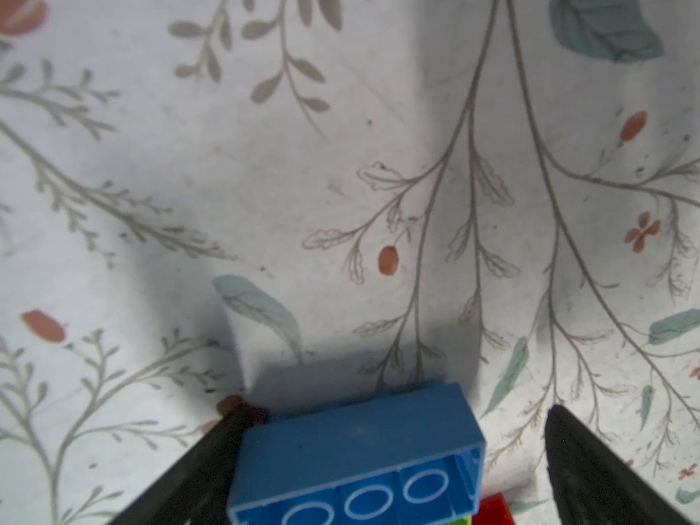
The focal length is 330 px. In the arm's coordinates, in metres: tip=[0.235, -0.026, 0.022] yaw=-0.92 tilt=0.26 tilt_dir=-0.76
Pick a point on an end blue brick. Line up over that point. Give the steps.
End blue brick: at (358, 452)
Spot straight below the gripper: (395, 422)
Offset right in the picture ≈ -0.011 m
Offset up in the picture ≈ 0.005 m (as if seen from straight overhead; perspective puts the point's pixel below the landing spot)
Picture right, in the arm's axes = (cos(yaw), sin(yaw)) = (cos(-0.92), sin(-0.92)) = (0.606, -0.796)
Picture up, in the arm's axes = (-sin(yaw), cos(yaw)) = (0.796, 0.606)
Move = offset right × picture right + offset up × picture up = -0.011 × (0.606, -0.796) + 0.005 × (0.796, 0.606) = (-0.003, 0.012) m
Goal = tip + move = (0.235, -0.026) + (-0.003, 0.012) = (0.232, -0.014) m
Distance to move = √((-0.003)² + 0.012²) = 0.012 m
Lined up before the move (within 0.02 m)? 0.012 < 0.02, so yes
